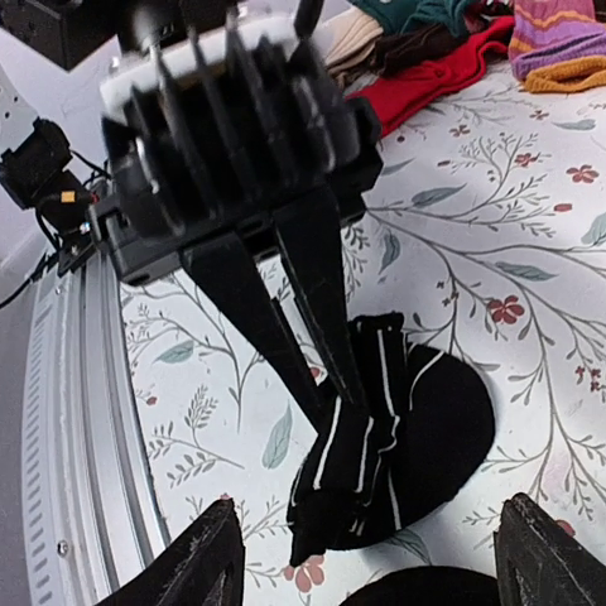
So, is the floral cloth @ (571,243) currently left of my fingers? Reply YES or NO.
NO
Taking the red sock @ (397,97) as the reference point, is the striped sock @ (562,51) to the right or to the left in the picture?
right
Seen from the camera, does the red sock @ (397,97) appear closer or farther than the floral cloth @ (571,243)?
farther
With the striped sock @ (562,51) as the fixed target, is the floral cloth @ (571,243) moved down or up in the image?
up
Up or down: which image direction moves the gripper away from the red sock @ (397,97)?
down
